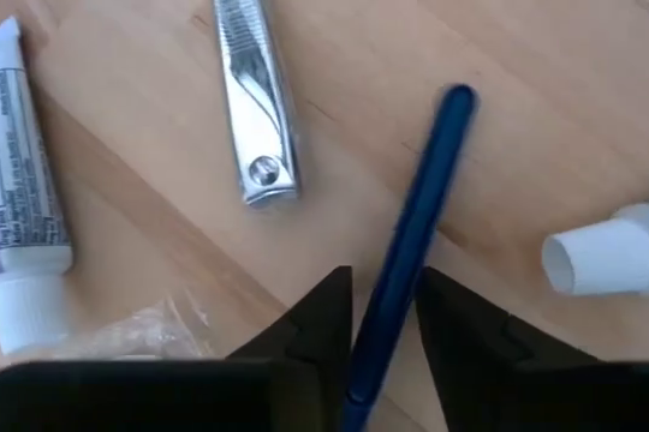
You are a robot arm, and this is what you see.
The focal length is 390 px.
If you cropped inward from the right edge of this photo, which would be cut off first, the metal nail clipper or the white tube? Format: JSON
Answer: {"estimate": "the white tube"}
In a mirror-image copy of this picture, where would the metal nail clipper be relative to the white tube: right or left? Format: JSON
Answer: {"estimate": "right"}
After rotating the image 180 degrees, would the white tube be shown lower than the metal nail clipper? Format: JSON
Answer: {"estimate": "no"}
